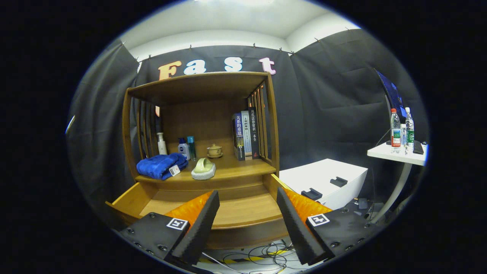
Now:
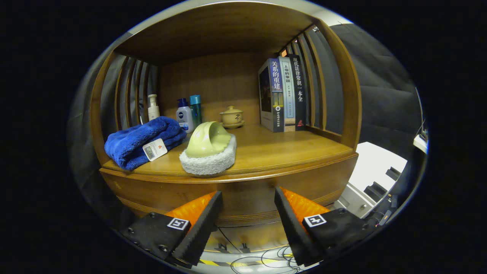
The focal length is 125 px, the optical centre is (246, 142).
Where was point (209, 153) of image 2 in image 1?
[203, 171]
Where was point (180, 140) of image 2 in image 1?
[185, 165]
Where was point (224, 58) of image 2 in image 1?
[208, 106]
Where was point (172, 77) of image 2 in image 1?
[172, 118]
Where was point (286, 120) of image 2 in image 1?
[246, 153]
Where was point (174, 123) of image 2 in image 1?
[182, 157]
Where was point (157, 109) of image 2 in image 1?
[164, 143]
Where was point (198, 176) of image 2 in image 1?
[199, 180]
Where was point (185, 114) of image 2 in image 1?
[184, 149]
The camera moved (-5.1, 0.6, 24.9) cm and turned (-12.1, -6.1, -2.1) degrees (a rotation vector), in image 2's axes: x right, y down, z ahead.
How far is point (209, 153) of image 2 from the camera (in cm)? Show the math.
In image 1: (203, 171)
Lens distortion: too large to triangulate
Depth by eye ≈ 14.4 cm
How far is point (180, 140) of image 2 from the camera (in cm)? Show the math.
In image 1: (185, 165)
Lens distortion: too large to triangulate
Depth by eye ≈ 27.7 cm
